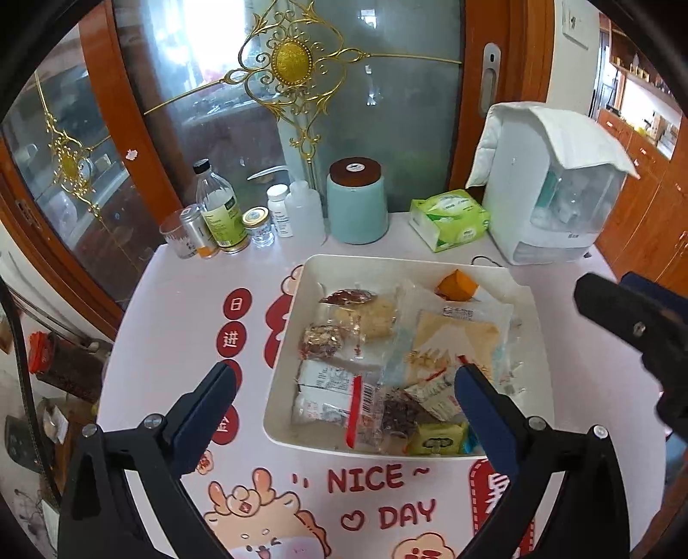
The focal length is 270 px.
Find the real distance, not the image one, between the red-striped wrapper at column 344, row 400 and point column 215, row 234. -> 0.382 metres
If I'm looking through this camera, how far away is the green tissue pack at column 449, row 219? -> 0.421 metres
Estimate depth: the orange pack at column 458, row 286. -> 0.323 metres
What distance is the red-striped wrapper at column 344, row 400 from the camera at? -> 0.278 metres
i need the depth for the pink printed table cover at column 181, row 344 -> 0.389 metres
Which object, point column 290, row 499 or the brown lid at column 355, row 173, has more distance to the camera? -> The brown lid at column 355, row 173
